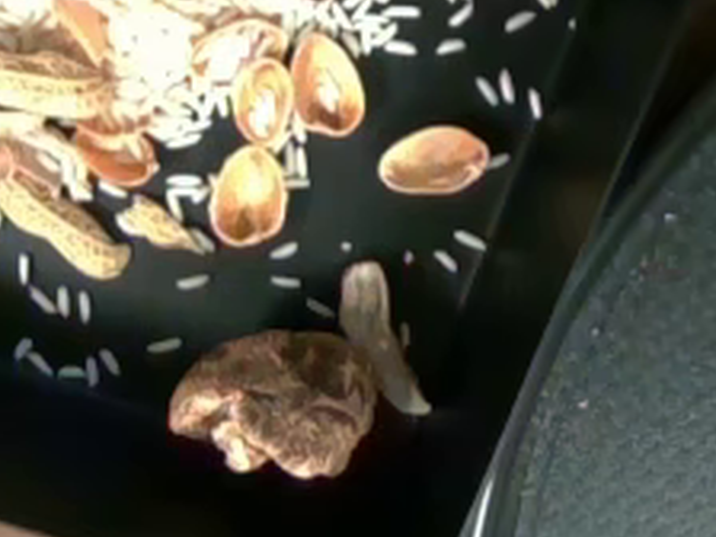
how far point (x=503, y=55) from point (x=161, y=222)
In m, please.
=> Estimated: 0.078 metres.
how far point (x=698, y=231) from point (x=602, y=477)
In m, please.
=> Estimated: 0.060 metres.
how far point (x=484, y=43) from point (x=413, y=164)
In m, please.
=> Estimated: 0.028 metres.
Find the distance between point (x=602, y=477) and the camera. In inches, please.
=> It's roughly 9.2 inches from the lens.
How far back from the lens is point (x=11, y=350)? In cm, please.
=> I'd estimate 22.9 centimetres.
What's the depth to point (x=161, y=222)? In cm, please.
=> Point (x=161, y=222) sits about 21.9 centimetres away.
